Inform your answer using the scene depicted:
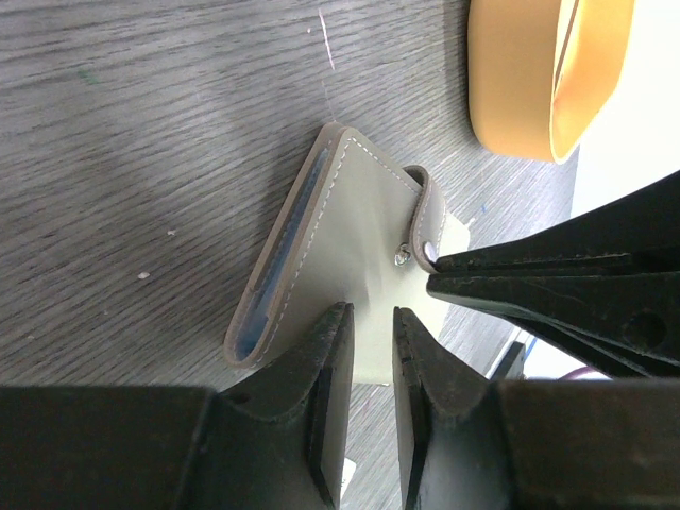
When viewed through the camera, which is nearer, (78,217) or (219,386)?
(78,217)

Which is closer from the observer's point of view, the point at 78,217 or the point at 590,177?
the point at 78,217

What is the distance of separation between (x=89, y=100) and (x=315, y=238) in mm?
61

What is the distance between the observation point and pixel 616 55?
0.308m

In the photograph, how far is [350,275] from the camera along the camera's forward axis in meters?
0.146

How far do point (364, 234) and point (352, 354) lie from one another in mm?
38

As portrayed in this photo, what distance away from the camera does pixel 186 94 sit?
10.8cm

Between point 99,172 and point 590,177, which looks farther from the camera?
point 590,177

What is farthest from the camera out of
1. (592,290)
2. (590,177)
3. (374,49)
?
(590,177)

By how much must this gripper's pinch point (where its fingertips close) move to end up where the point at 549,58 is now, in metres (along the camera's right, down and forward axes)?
(0.075, -0.098, 0.029)

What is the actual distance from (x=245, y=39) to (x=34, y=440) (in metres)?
0.107

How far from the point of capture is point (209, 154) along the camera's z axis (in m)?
0.116

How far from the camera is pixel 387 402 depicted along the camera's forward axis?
227mm

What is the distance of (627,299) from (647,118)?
43.9 cm

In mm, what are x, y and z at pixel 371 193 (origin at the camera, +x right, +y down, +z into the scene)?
(10, -19, 143)

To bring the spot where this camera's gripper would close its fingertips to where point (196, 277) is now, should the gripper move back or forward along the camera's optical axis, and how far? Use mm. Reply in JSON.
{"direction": "back", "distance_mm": 28}

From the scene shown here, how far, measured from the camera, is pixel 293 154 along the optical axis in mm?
138

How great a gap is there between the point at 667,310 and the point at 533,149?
5.74 inches

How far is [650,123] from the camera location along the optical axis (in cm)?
43.2

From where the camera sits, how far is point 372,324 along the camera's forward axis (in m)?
0.165

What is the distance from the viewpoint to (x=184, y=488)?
0.106 feet

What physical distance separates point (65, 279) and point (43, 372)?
0.064 ft

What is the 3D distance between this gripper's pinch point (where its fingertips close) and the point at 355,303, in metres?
0.006

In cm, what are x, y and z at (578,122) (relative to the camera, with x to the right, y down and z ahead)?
(15.8, -8.8, 29.2)

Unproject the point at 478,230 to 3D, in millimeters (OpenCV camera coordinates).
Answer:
(85, -15, 275)

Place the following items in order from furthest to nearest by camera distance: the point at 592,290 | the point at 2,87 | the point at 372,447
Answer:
the point at 372,447
the point at 592,290
the point at 2,87

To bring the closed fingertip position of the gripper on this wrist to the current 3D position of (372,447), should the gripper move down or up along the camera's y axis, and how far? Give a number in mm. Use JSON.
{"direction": "down", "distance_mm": 77}
